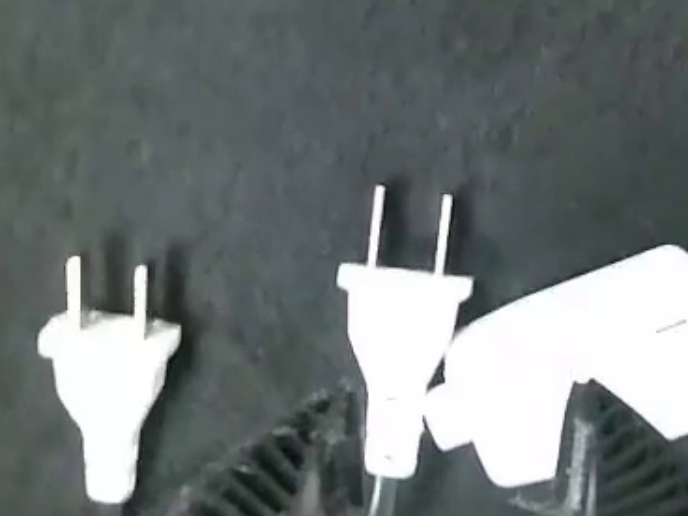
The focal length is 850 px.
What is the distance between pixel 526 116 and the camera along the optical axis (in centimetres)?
15.1

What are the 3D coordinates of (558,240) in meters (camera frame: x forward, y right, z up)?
(0.157, 0.040, 0.003)

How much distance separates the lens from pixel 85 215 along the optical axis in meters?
0.17

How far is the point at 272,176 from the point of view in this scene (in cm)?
16.2

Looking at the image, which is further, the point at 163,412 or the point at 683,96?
the point at 163,412

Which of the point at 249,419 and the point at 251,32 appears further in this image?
the point at 249,419

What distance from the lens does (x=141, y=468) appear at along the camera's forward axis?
0.607ft

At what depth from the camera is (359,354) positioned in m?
0.15

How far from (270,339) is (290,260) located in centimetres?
1.7

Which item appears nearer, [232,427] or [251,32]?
[251,32]

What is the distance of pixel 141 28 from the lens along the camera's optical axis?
158 mm

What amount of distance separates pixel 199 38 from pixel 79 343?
0.199 ft

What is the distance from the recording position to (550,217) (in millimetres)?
156

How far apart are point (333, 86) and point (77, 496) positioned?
10.5cm

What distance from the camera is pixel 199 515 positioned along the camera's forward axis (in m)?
0.10

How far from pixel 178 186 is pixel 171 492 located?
6.8cm

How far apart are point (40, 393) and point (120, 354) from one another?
3.0cm

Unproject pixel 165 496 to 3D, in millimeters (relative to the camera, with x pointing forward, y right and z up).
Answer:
(186, -38, -52)

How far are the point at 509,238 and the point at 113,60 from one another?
0.08m

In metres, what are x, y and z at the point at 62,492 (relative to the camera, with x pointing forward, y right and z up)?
(0.190, -0.061, -0.051)

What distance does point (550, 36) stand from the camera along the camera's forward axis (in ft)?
0.48
